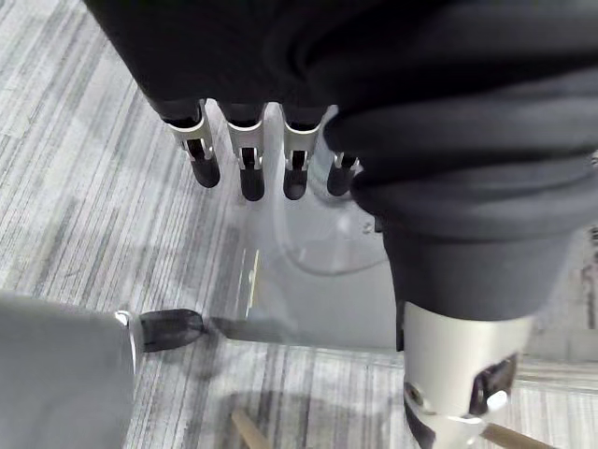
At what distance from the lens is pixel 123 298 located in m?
0.518

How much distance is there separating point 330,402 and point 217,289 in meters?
0.331

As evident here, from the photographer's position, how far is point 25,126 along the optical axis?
0.541 m

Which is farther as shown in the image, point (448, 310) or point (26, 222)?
point (26, 222)

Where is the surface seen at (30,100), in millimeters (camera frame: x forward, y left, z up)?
(557, 548, 265)

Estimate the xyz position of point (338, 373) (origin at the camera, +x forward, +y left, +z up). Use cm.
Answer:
(60.9, -7.0, -30.0)

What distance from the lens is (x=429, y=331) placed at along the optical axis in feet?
0.257

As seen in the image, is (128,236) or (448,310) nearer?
(448,310)

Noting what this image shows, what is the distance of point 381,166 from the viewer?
2.49 inches

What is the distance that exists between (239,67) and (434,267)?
0.065 metres

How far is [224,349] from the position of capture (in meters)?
0.550

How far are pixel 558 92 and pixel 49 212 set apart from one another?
0.695m

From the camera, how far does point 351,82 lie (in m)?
0.055

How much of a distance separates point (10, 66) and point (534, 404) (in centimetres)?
142.4

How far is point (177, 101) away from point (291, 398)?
0.601 m

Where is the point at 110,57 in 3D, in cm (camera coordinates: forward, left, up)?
(63.8, 44.1, 39.7)

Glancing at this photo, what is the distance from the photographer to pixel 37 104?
559 mm

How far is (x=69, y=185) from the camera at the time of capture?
53.9cm

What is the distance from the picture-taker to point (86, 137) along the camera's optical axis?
0.572 m

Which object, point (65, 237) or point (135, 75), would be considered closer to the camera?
point (135, 75)
